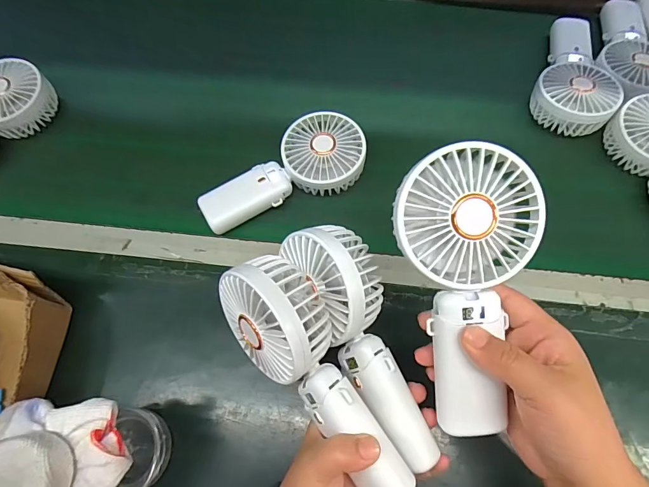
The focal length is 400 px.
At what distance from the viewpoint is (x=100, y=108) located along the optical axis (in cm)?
49.3

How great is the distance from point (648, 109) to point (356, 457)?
46.5 cm

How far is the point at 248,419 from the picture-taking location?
0.340 m

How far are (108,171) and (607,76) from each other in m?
0.578

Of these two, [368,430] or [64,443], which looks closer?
[64,443]

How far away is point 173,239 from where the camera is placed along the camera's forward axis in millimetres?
414

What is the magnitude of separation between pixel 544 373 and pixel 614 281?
23.9 cm

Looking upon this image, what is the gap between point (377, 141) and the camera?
0.450 metres

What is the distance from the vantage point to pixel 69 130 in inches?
18.83

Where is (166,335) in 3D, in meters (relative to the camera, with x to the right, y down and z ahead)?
(-0.146, 0.085, 0.366)

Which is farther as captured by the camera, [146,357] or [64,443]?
[146,357]

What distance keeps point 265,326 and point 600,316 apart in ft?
1.038

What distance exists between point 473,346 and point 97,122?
19.25 inches

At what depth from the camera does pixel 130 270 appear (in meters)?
0.387

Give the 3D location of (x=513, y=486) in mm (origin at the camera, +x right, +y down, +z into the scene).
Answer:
(155, 200, 326)

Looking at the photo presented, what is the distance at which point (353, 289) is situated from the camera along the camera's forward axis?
265 mm

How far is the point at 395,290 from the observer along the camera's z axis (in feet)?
1.249

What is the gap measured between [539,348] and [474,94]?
0.360 meters

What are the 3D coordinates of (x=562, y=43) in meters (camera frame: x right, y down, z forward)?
(0.299, -0.251, 0.496)

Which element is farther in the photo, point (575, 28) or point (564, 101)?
point (575, 28)

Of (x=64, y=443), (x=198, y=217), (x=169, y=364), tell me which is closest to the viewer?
(x=64, y=443)

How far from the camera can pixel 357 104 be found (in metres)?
0.487

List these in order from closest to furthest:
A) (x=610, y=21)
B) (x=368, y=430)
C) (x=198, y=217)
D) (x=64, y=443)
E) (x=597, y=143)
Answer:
(x=64, y=443) < (x=368, y=430) < (x=198, y=217) < (x=597, y=143) < (x=610, y=21)
